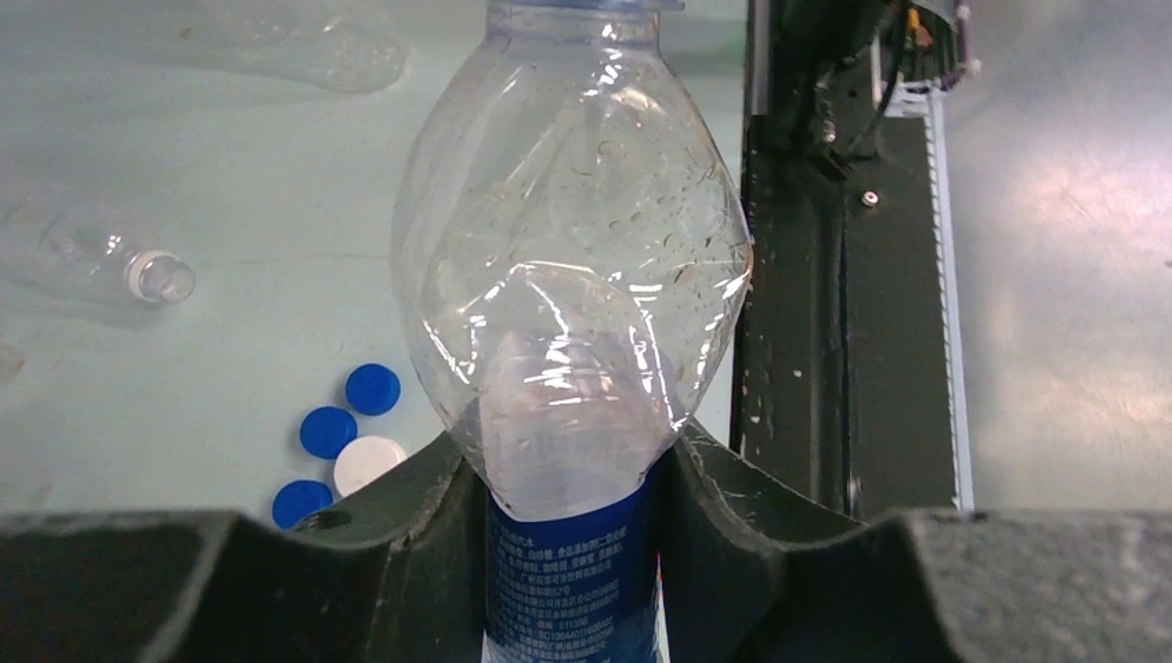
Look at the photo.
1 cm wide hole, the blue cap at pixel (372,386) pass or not Nope
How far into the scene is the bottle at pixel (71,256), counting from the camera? ~35.1 cm
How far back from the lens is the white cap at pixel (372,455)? ~33.8 cm
